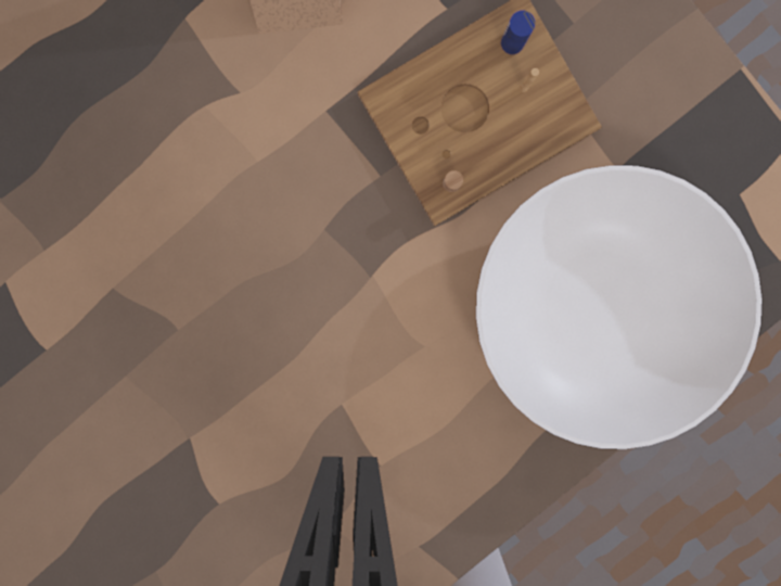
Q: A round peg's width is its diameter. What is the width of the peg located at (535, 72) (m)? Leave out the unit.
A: 0.005
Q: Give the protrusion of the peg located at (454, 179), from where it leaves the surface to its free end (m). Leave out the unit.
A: 0.018
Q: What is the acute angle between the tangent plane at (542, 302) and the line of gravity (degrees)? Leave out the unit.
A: 87
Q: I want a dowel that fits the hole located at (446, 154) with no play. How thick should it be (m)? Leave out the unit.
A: 0.007
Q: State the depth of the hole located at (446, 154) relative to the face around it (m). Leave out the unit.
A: 0.003
